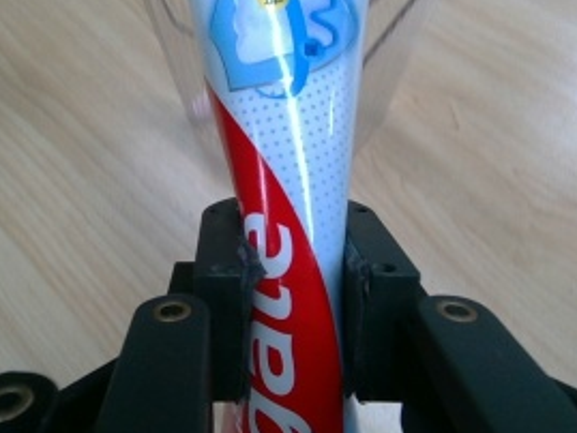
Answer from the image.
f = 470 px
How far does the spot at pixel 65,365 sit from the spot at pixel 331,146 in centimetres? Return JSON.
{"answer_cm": 20.1}
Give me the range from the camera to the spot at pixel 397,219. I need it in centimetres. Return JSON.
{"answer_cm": 25.7}
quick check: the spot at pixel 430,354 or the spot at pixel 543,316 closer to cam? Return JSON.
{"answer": "spot at pixel 430,354"}
